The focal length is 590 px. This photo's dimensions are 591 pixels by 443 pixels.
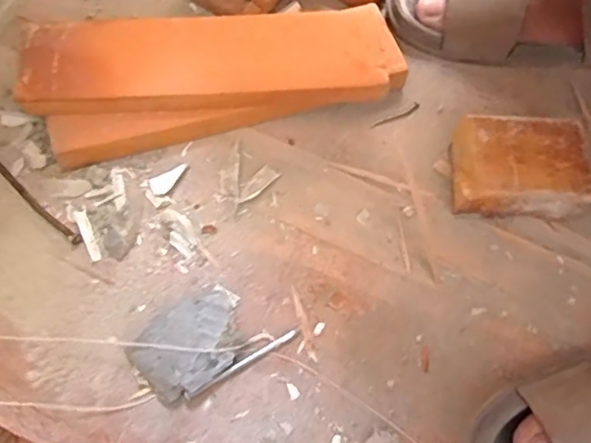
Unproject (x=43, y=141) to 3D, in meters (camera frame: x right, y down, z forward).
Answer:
(-0.158, -0.050, 0.365)

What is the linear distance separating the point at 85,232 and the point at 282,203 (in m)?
0.121

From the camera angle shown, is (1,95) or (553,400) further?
(1,95)

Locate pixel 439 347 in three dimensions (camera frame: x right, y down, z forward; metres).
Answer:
(0.083, 0.073, 0.341)

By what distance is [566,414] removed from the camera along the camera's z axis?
0.279 meters

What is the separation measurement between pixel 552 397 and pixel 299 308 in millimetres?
138

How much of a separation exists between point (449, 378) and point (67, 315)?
0.219 metres

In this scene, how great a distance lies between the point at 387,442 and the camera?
0.319m

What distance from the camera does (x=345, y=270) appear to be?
356 millimetres

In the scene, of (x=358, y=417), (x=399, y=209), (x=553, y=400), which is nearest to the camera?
(x=553, y=400)

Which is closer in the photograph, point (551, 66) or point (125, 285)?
point (125, 285)

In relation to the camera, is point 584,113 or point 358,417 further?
point 584,113

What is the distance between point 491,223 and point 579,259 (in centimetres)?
5.6

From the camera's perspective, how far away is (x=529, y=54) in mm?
402

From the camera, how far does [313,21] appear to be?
374 mm

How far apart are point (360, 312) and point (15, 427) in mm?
193

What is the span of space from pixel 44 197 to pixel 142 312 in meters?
0.097

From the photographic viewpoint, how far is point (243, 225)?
36.1 centimetres

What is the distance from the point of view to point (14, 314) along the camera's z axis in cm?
33.1

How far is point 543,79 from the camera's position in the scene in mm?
412

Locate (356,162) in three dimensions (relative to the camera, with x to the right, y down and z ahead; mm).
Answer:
(39, -38, 380)

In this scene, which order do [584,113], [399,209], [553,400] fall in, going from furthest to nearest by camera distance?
[584,113] → [399,209] → [553,400]

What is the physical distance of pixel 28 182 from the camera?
0.360 m
